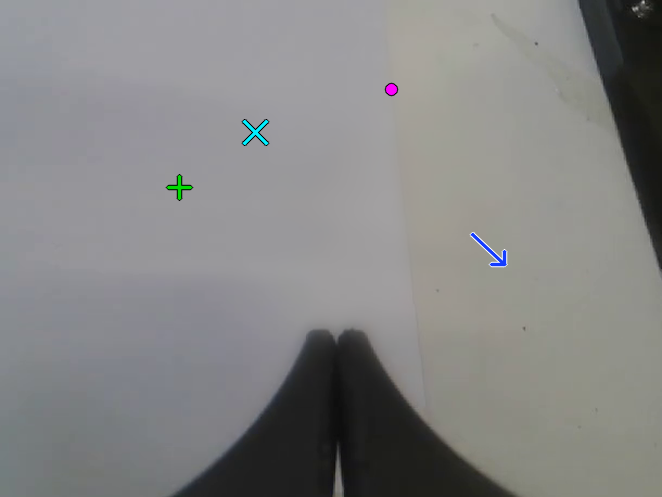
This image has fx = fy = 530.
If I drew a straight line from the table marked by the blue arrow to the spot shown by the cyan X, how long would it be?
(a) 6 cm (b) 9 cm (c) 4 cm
(b) 9 cm
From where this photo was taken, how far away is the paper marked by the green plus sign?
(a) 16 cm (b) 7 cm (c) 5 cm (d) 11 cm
(a) 16 cm
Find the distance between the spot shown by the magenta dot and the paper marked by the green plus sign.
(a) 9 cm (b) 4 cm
(a) 9 cm
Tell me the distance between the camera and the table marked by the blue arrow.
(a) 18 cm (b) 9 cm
(a) 18 cm
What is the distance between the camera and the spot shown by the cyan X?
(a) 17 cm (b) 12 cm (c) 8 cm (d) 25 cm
(a) 17 cm
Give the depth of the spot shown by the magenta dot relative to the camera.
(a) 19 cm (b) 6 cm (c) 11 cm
(a) 19 cm
